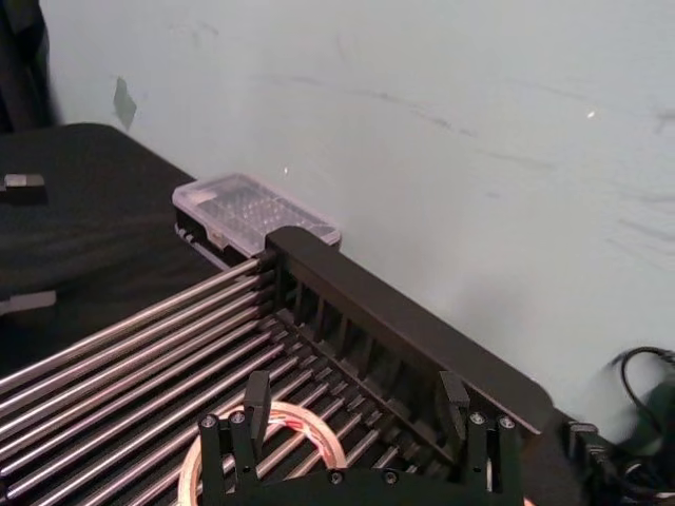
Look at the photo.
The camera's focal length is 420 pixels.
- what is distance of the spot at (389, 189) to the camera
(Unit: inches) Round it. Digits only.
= 14
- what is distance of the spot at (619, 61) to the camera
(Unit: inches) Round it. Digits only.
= 8
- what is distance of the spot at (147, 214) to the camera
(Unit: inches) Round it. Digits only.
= 19
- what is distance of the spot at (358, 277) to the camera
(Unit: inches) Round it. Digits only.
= 11
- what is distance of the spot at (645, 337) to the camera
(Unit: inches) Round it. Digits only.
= 10
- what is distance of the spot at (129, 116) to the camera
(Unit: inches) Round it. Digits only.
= 25
